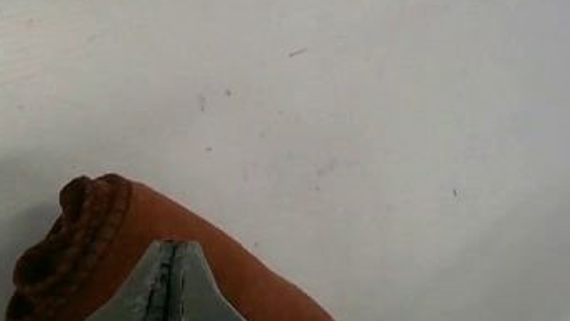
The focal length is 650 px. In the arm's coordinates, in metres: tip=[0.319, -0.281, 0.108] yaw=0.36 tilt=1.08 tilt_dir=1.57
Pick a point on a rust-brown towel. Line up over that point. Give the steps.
Rust-brown towel: pixel (111, 219)
Spot straight below the gripper: (71, 241)
Gap right in the image ≈ 0.011 m
Gap up in the image ≈ 0.007 m
Image right, in the arm's axes = (cos(yaw), sin(yaw)) = (cos(0.36), sin(0.36)) = (0.936, 0.352)
Image up, in the arm's axes = (-sin(yaw), cos(yaw)) = (-0.352, 0.936)
Move = gap right × image right + gap up × image up = 0.011 × (0.936, 0.352) + 0.007 × (-0.352, 0.936) = (0.008, 0.010) m
Target = tip + move = (0.319, -0.281) + (0.008, 0.010) = (0.327, -0.271) m
Length of the move = √(0.008² + 0.010²) = 0.013 m
Lined up before moving (within 0.02 m)? 0.013 < 0.02, so yes
